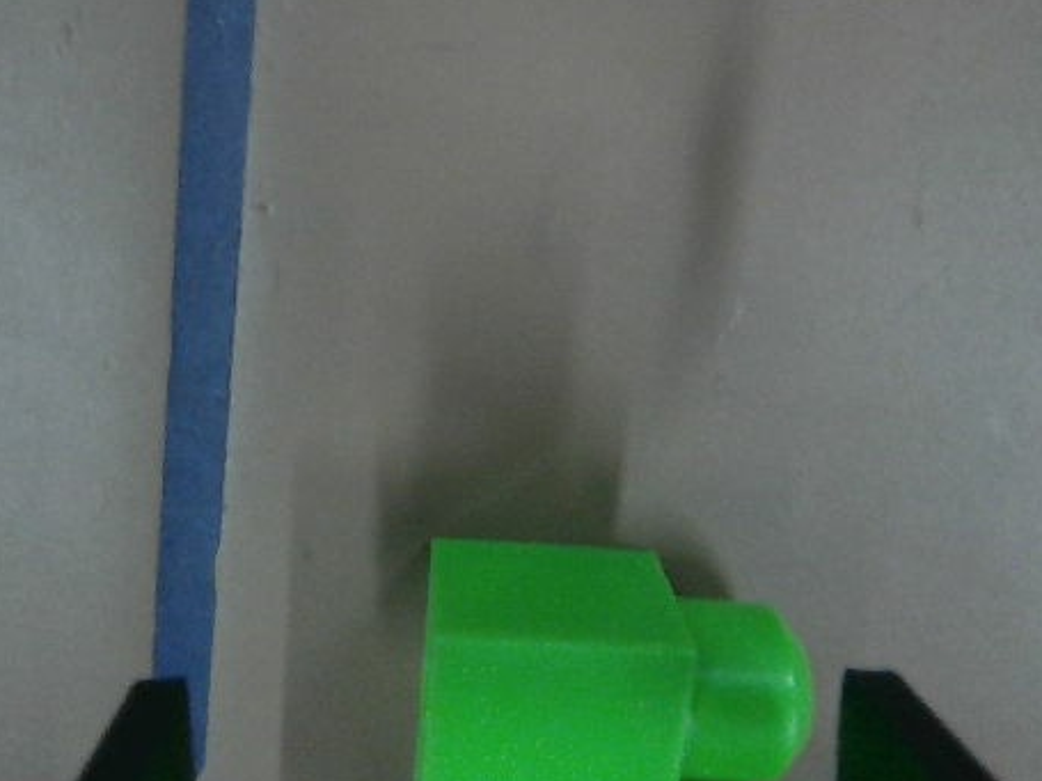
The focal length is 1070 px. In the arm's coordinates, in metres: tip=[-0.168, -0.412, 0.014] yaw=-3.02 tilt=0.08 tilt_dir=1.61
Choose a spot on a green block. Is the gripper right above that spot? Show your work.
Green block: at (591, 704)
Spot straight below the gripper: (508, 699)
Gap right in the picture ≈ 0.011 m
Gap up in the picture ≈ 0.005 m
Picture right, in the arm's axes = (cos(yaw), sin(yaw)) = (cos(-3.02), sin(-3.02)) = (-0.993, -0.121)
Picture up, in the arm's axes = (-sin(yaw), cos(yaw)) = (0.121, -0.993)
Move = gap right × picture right + gap up × picture up = 0.011 × (-0.993, -0.121) + 0.005 × (0.121, -0.993) = (-0.010, -0.006) m
New position = tip + move = (-0.168, -0.412) + (-0.010, -0.006) = (-0.178, -0.418) m
Length of the move = √((-0.010)² + (-0.006)²) = 0.012 m
Lined up (within 0.02 m)? 0.012 < 0.02, so yes
